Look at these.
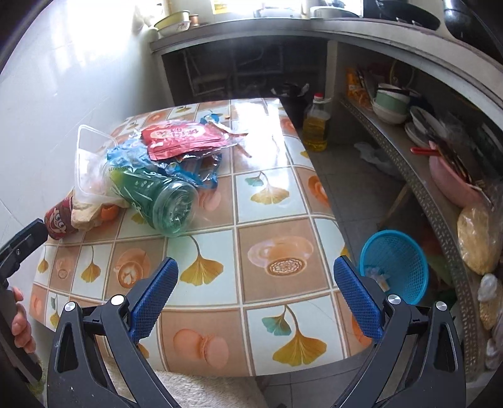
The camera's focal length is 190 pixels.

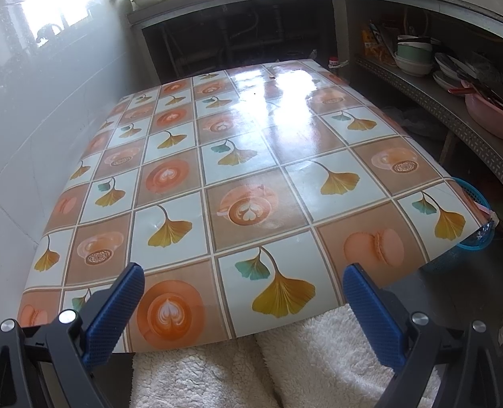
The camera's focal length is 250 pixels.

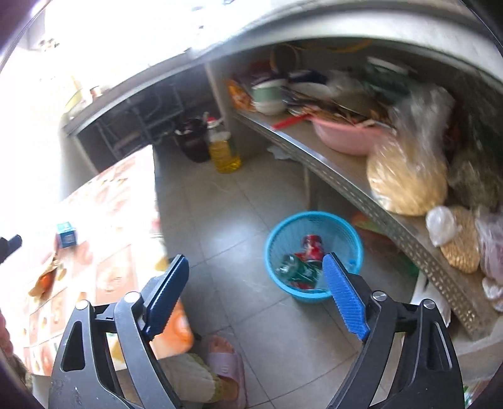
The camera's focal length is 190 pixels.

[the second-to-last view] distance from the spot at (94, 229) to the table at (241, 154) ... 229mm
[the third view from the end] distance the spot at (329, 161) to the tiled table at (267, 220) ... 960mm
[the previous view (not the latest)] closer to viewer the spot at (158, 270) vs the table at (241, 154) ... the spot at (158, 270)
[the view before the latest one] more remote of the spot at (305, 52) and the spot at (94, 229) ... the spot at (305, 52)
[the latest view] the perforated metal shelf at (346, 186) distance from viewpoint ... 416mm
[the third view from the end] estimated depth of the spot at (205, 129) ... 337mm
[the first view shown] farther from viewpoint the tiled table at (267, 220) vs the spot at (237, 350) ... the tiled table at (267, 220)
